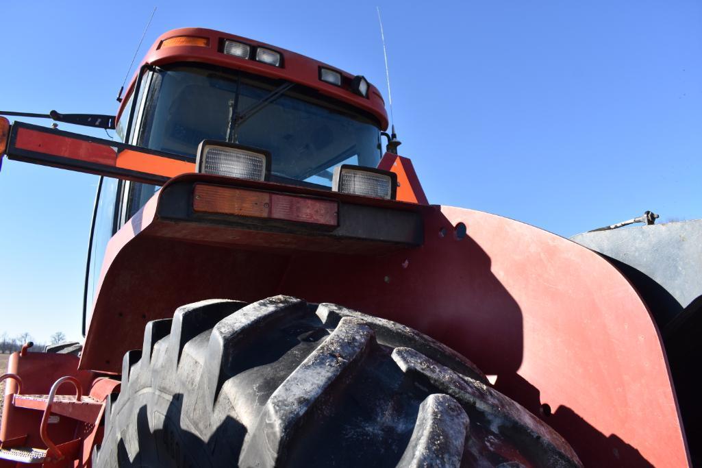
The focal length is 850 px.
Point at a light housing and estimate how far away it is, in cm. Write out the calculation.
Location: (232, 160)
Opposite edges: (197, 155), (270, 166)
Span in the image = sqrt((270 - 197)^2 + (166 - 155)^2) = 74 px
Actual span ≈ 16.8 cm
Depth = focal length * actual span / span in the image = 850 * 16.8 / 74 = 193.0 cm
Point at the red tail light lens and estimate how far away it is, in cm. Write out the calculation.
Location: (264, 204)
Opposite edges: (194, 196), (337, 213)
Span in the image = sqrt((337 - 194)^2 + (213 - 196)^2) = 144 px
Actual span ≈ 29.9 cm
Depth = focal length * actual span / span in the image = 850 * 29.9 / 144 = 176.5 cm
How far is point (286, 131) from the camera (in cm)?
273.4
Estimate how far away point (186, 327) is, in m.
1.703
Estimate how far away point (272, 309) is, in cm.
165.5
